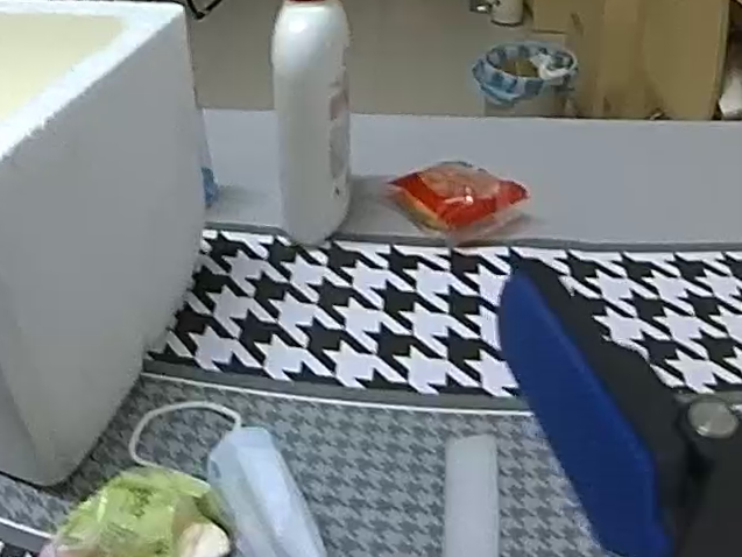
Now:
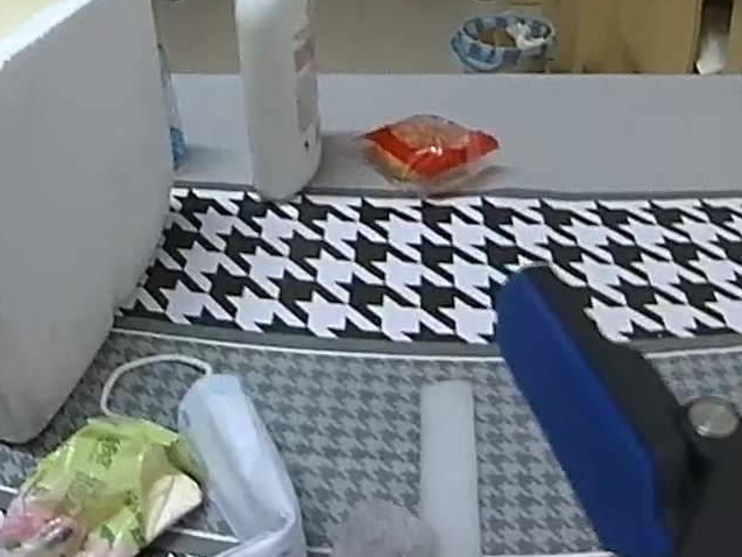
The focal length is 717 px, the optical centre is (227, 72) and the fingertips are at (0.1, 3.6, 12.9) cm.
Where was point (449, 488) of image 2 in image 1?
[471, 543]
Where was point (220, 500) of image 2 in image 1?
[248, 550]
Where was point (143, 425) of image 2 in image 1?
[174, 476]
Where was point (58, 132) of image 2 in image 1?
[97, 183]
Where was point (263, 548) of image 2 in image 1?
out of view
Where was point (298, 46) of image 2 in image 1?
[334, 94]
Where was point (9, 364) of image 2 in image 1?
[40, 408]
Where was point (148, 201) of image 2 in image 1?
[180, 246]
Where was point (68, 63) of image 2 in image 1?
[108, 117]
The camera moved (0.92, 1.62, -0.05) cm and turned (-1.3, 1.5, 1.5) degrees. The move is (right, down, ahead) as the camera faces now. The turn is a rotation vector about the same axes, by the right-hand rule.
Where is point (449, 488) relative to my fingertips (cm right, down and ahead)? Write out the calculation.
Match in image 1: (471, 543)
Lens distortion: too large to triangulate
Depth by eye ≈ 22.5 cm
Right of the camera ≈ 8.3 cm
Down from the camera ≈ 15.5 cm
Offset = (right, down, depth) − fingertips = (8.3, 15.5, 22.5) − (0.1, 3.6, 12.9) = (8.2, 11.9, 9.6) cm
Between the fingers? no
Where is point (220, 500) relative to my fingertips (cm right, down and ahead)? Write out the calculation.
Match in image 1: (248, 550)
Lens distortion: too large to triangulate
Depth by eye ≈ 23.1 cm
Right of the camera ≈ -0.2 cm
Down from the camera ≈ 15.8 cm
Offset = (right, down, depth) − fingertips = (-0.2, 15.8, 23.1) − (0.1, 3.6, 12.9) = (-0.3, 12.2, 10.2) cm
Between the fingers? no
